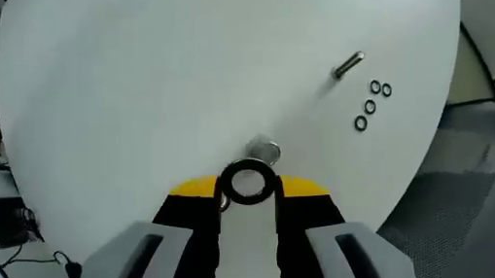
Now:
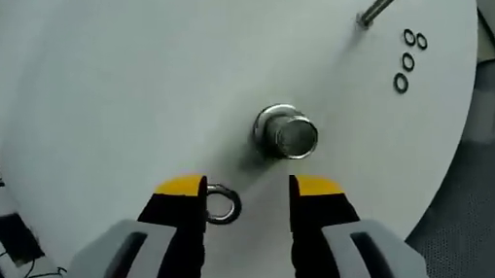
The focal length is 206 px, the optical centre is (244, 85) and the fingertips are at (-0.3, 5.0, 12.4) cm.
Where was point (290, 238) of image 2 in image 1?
[275, 239]
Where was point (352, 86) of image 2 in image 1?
[319, 123]
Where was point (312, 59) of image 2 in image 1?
[291, 101]
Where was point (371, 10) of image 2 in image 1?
[343, 66]
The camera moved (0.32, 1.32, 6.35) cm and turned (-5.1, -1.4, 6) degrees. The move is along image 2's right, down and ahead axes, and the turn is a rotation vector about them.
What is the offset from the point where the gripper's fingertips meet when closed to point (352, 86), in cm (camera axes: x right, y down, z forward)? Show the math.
Match in image 1: (319, 123)
Lens distortion: too large to triangulate
Depth ≈ 15.1 cm
Right of the camera ≈ 8.8 cm
Down from the camera ≈ 0.1 cm
From the fingertips = (right, down, depth) - fingertips = (8.8, 0.1, 15.1) - (-0.3, 5.0, 12.4) = (9.1, -4.9, 2.7) cm
If I closed now, would that point be between the fingertips? no
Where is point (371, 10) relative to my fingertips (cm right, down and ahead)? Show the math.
Match in image 1: (343, 66)
Lens distortion: too large to triangulate
Depth ≈ 13.8 cm
Right of the camera ≈ 10.4 cm
Down from the camera ≈ -6.2 cm
From the fingertips = (right, down, depth) - fingertips = (10.4, -6.2, 13.8) - (-0.3, 5.0, 12.4) = (10.7, -11.2, 1.4) cm
If I closed now, would that point be between the fingertips? no
